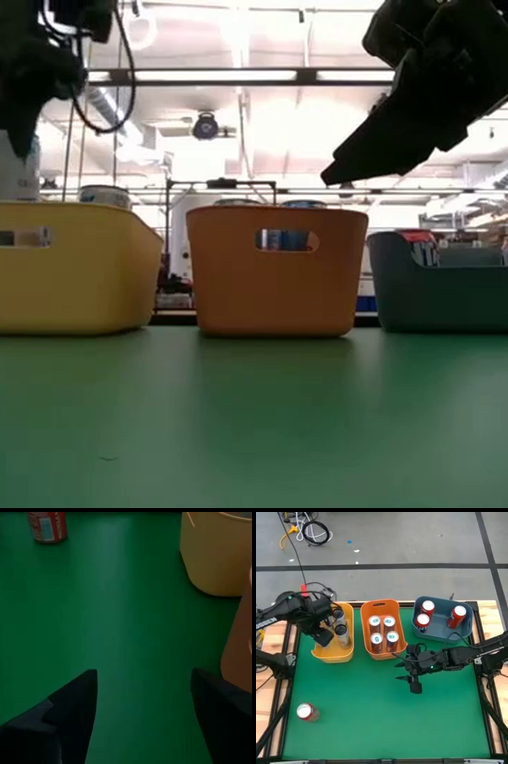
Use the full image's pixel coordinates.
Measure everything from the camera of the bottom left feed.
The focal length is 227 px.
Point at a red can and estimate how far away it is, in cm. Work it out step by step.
Pixel: (47, 526)
Opposite edges: (31, 527), (66, 527)
Size in pixels = 66 - 31 = 35 px
Real size ~ 5.9 cm
Depth = focal length * real size / size in pixels = 227 * 5.9 / 35 = 38.3 cm
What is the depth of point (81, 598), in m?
0.324
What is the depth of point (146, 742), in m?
0.209
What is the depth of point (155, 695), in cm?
23.6
